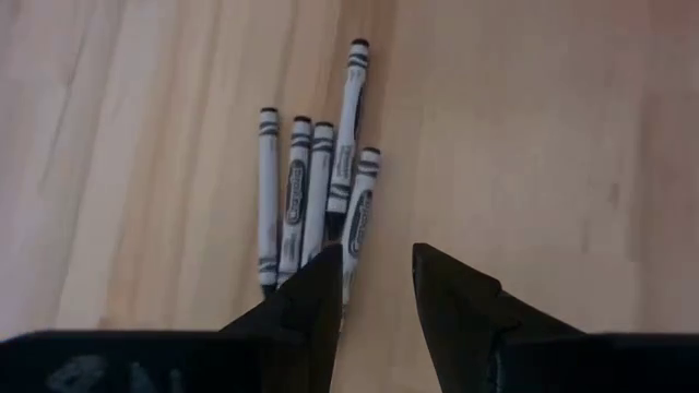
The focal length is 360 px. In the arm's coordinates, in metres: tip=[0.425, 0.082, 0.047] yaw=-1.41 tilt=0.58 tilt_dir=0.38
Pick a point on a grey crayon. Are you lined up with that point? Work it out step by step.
Grey crayon: pixel (292, 227)
Spot straight below the gripper: (390, 265)
Error right in the image ~ -0.041 m
Error up in the image ~ 0.016 m
Image right, in the arm's axes = (cos(yaw), sin(yaw)) = (cos(-1.41), sin(-1.41)) = (0.160, -0.987)
Image up, in the arm's axes = (-sin(yaw), cos(yaw)) = (0.987, 0.160)
Move = error right * image right + error up * image up = -0.041 * (0.160, -0.987) + 0.016 * (0.987, 0.160) = (0.009, 0.043) m
New position = tip + move = (0.425, 0.082) + (0.009, 0.043) = (0.434, 0.125) m
Length of the move = sqrt(0.009**2 + 0.043**2) = 0.044 m
Lined up (within 0.02 m)? 0.044 >= 0.02, so no
